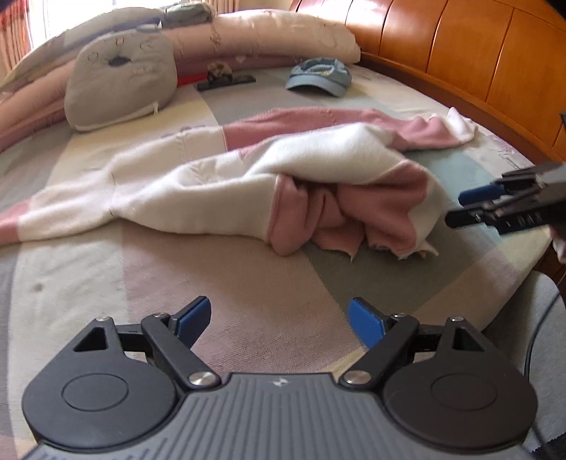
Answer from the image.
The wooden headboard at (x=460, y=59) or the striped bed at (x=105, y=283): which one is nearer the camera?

The striped bed.

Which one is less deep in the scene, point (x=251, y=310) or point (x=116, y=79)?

Point (x=251, y=310).

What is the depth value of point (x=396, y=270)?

About 23.1 cm.

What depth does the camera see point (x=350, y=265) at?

About 23.5 cm.

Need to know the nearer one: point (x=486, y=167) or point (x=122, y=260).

Point (x=122, y=260).

